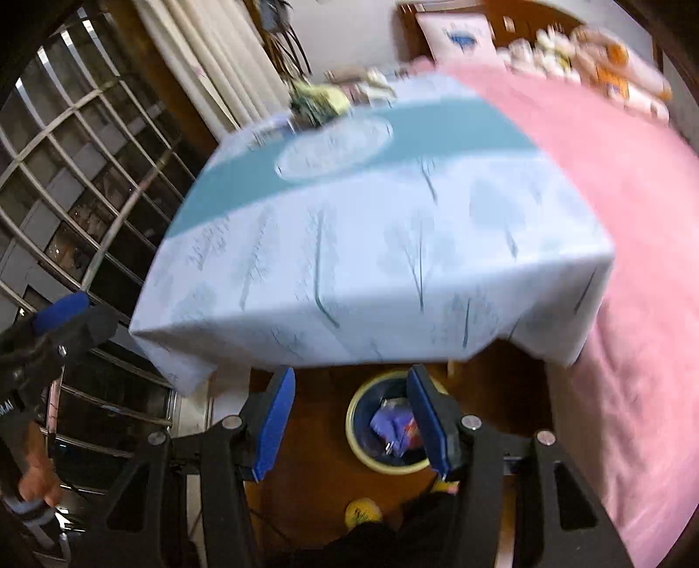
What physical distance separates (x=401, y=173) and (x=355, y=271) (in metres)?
0.145

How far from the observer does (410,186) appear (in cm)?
27.0

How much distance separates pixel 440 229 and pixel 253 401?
0.694ft

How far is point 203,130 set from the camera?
713 mm

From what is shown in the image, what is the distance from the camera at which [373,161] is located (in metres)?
0.314

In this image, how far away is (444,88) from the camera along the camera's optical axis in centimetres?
40.8

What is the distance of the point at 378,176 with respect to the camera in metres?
0.294

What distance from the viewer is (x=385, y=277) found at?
0.223 meters

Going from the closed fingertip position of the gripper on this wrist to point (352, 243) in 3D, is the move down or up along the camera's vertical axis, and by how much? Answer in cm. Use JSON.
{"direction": "up", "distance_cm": 9.1}

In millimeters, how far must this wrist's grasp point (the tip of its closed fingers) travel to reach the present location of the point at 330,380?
766

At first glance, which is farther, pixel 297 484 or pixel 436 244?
pixel 297 484

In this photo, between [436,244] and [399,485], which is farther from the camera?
[399,485]

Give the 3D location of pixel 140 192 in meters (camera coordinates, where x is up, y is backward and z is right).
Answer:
(0.311, -0.551, -0.610)

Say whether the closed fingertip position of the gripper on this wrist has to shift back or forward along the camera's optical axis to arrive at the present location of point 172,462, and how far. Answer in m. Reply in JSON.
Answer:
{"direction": "back", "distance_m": 0.073}

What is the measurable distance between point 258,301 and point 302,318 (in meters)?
0.048

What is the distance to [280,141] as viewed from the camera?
0.445 m

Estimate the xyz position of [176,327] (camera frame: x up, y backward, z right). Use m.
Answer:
(-0.034, -0.283, -0.218)

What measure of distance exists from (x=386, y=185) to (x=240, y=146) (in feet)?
1.461

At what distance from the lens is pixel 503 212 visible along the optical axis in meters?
0.219

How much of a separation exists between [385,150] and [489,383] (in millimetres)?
688

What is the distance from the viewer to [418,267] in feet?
0.715

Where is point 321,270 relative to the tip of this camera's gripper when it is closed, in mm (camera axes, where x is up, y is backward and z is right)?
(64, -118, -28)

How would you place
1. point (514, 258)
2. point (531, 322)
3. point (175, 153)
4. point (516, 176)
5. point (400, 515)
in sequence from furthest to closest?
point (175, 153) → point (400, 515) → point (531, 322) → point (516, 176) → point (514, 258)

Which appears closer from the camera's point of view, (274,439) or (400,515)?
(274,439)

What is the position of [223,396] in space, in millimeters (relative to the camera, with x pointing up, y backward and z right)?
(-293, -705, -384)

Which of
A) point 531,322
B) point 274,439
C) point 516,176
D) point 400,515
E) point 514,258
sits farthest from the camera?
point 400,515

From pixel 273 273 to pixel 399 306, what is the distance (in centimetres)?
13.0
